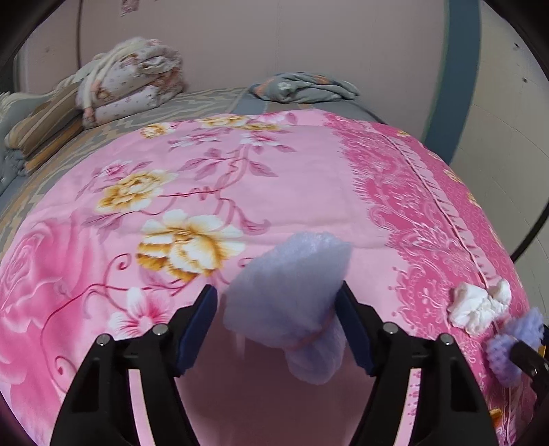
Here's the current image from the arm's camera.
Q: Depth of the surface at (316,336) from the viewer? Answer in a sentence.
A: Its depth is about 109 millimetres.
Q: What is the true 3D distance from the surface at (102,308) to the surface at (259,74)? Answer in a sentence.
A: They're about 1475 millimetres apart.
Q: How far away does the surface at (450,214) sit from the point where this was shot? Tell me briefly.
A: Estimated at 221 millimetres.
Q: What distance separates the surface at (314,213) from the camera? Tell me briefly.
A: About 205 millimetres from the camera.
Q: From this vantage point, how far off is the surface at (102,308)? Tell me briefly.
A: Roughly 121 millimetres.
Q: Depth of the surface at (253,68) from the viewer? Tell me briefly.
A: 1066 millimetres from the camera.
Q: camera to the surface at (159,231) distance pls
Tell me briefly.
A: 179 millimetres, roughly.
